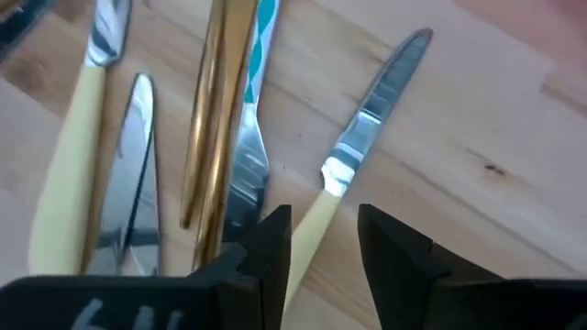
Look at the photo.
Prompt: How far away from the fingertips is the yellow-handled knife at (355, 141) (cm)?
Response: 5.9 cm

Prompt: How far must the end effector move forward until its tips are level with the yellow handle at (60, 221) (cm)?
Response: 3.0 cm

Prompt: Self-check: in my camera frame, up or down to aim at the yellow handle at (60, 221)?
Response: down

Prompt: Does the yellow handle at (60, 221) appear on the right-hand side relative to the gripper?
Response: no

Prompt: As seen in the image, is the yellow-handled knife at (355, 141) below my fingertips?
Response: no

